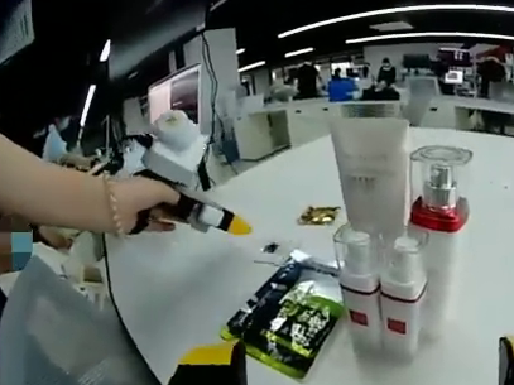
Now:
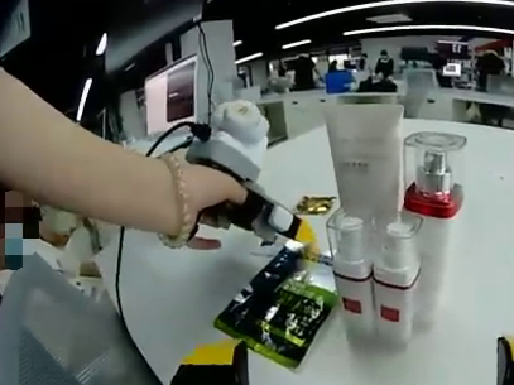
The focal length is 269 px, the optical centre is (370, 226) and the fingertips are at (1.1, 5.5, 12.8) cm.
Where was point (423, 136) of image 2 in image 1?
[429, 151]
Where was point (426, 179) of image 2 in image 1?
[432, 194]
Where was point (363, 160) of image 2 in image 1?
[369, 175]
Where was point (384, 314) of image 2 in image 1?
[391, 327]
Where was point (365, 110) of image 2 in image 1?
[371, 125]
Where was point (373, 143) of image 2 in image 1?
[379, 158]
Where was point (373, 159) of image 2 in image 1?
[379, 174]
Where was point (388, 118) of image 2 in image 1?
[394, 132]
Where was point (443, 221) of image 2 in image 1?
[449, 235]
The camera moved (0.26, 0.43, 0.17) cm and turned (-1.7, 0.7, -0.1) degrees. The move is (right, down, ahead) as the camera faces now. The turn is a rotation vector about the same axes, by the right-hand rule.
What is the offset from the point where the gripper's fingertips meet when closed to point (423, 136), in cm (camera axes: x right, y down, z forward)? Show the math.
Same point in image 1: (429, 151)
Lens distortion: small
Corrected for the turn = (429, 151) rotated by (1.7, -0.7, 0.1) degrees = (426, 143)
Shift in y = 143 - 136 = 7 px, too small to triangulate
Depth ~ 17.2 cm
Right of the camera ~ 3.6 cm
Down from the camera ~ -6.0 cm
Offset = (right, down, depth) - fingertips = (3.6, -6.0, 17.2) - (1.1, 5.5, 12.8) = (2.5, -11.5, 4.4) cm
Would the fingertips close on that exact spot? no
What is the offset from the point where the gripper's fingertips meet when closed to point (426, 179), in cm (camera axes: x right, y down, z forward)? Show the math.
Same point in image 1: (432, 194)
Lens distortion: small
Corrected for the turn = (432, 194) rotated by (1.7, -0.7, 0.1) degrees = (429, 186)
Shift in y = 186 - 179 = 7 px, too small to triangulate
Depth ~ 17.2 cm
Right of the camera = (x - centre x) * depth / focal length = (426 - 370) * 17.2 / 269 = 3.6 cm
Down from the camera = (y - centre y) * depth / focal length = (179 - 226) * 17.2 / 269 = -3.0 cm
Offset = (right, down, depth) - fingertips = (3.6, -3.0, 17.2) - (1.1, 5.5, 12.8) = (2.5, -8.5, 4.4) cm
Would the fingertips close on that exact spot? no
